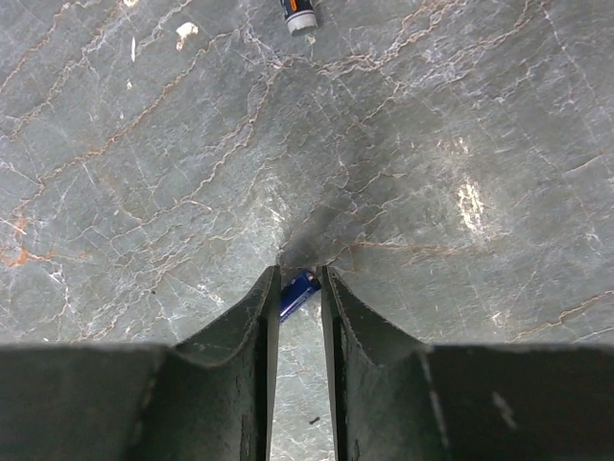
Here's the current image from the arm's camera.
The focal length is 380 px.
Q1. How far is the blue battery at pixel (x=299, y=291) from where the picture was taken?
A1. 0.152 meters

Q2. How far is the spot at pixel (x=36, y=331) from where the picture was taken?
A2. 0.191 meters

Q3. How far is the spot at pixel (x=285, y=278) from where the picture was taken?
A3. 0.156 meters

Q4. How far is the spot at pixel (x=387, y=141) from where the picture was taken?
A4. 0.134 meters

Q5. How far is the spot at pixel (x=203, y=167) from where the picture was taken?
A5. 0.150 meters

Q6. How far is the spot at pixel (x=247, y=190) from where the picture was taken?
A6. 0.149 meters

